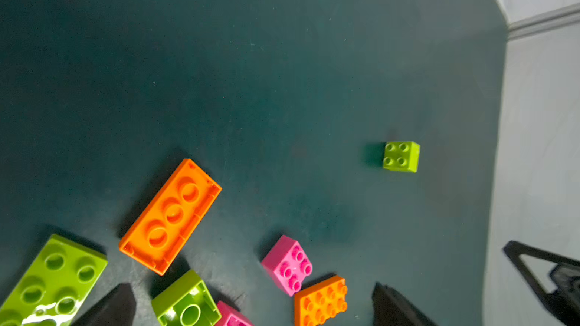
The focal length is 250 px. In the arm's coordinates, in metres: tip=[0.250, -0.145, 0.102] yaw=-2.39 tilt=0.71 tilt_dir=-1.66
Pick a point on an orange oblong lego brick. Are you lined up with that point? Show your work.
Orange oblong lego brick: pixel (161, 230)
Spot straight below the gripper: (184, 237)
Gap right in the image: about -0.018 m
Gap up in the image: about 0.010 m
Image right, in the arm's axes = (cos(yaw), sin(yaw)) = (cos(-2.39), sin(-2.39)) = (-0.731, -0.683)
Image up, in the arm's axes = (-sin(yaw), cos(yaw)) = (0.683, -0.731)
Move = gap right * image right + gap up * image up = -0.018 * (-0.731, -0.683) + 0.010 * (0.683, -0.731) = (0.020, 0.005) m
New position = tip + move = (0.250, -0.145) + (0.020, 0.005) = (0.270, -0.140) m
Length of the move = sqrt(0.020^2 + 0.005^2) = 0.021 m
Lined up (within 0.02 m)? 0.021 >= 0.02, so no
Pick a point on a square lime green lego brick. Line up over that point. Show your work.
Square lime green lego brick: pixel (186, 311)
Spot straight below the gripper: (184, 237)
Gap right in the image: about -0.002 m
Gap up in the image: about -0.042 m
Image right, in the arm's axes = (cos(yaw), sin(yaw)) = (cos(-2.39), sin(-2.39)) = (-0.731, -0.683)
Image up, in the arm's axes = (-sin(yaw), cos(yaw)) = (0.683, -0.731)
Move = gap right * image right + gap up * image up = -0.002 * (-0.731, -0.683) + (-0.042) * (0.683, -0.731) = (-0.027, 0.032) m
New position = tip + move = (0.250, -0.145) + (-0.027, 0.032) = (0.223, -0.113) m
Length of the move = sqrt((-0.027)^2 + 0.032^2) = 0.042 m
Lined up to begin with (within 0.02 m)? 0.042 >= 0.02, so no
